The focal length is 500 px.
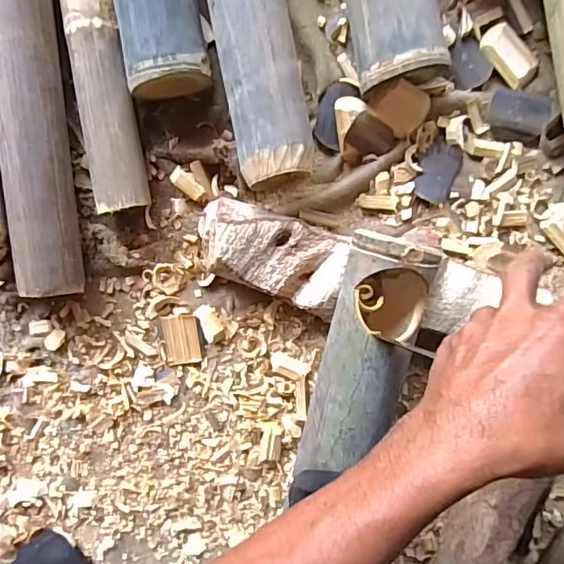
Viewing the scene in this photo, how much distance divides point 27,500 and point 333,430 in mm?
336

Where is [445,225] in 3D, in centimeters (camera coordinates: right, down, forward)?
(16.1, -5.5, 53.6)

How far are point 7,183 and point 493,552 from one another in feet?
1.92

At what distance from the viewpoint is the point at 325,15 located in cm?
50.7

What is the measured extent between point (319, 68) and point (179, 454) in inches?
16.42

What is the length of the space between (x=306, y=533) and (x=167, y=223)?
0.33 meters

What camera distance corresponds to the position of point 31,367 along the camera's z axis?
49.4 centimetres

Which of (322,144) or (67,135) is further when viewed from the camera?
(322,144)

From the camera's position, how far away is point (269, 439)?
52.5 cm

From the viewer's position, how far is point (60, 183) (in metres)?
0.44

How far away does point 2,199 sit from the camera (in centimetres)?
44.0

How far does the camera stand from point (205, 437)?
52.7cm

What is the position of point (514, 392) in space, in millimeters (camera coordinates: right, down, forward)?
(123, 61, 283)

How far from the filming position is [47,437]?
50.0 cm

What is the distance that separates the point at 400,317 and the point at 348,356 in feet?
0.24

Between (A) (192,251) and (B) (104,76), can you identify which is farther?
(A) (192,251)

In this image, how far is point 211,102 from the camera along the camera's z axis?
0.50 metres

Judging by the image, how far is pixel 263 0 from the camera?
425mm

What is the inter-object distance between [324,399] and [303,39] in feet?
1.12

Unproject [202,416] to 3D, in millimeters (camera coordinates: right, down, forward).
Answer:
(-88, 146, 527)

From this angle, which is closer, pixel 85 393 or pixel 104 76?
pixel 104 76
